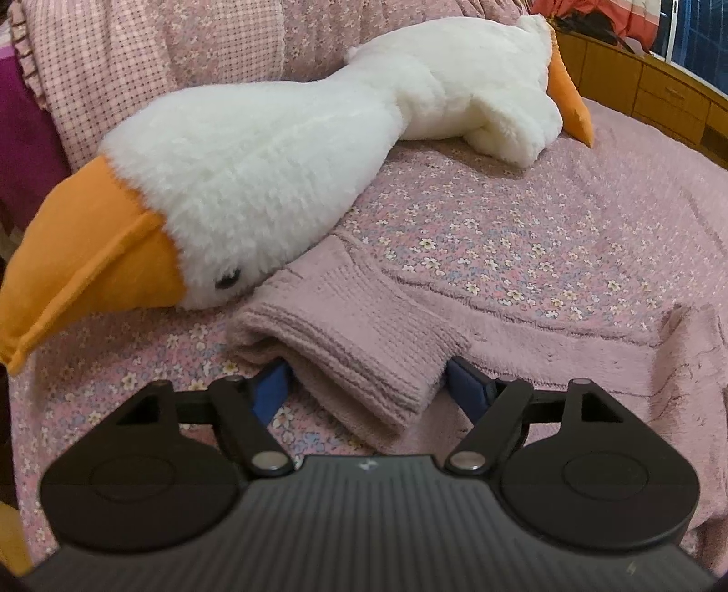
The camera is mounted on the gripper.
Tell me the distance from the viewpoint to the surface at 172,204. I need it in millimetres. From where the picture was taken, the surface at 172,204 is about 123 mm away.
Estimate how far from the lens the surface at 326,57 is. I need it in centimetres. The range from the camera to the surface at 326,57 is 36.4 cm.
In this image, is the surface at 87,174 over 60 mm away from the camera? yes
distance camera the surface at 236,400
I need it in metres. From the viewpoint of this photo, the surface at 236,400 is 0.084 m away.
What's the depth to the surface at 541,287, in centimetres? Relative to the camera, the surface at 541,287 sits at a depth of 21.6 cm.
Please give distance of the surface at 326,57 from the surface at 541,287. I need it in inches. A string stretched from the surface at 326,57 to the surface at 541,287 would measure 14.6 in.
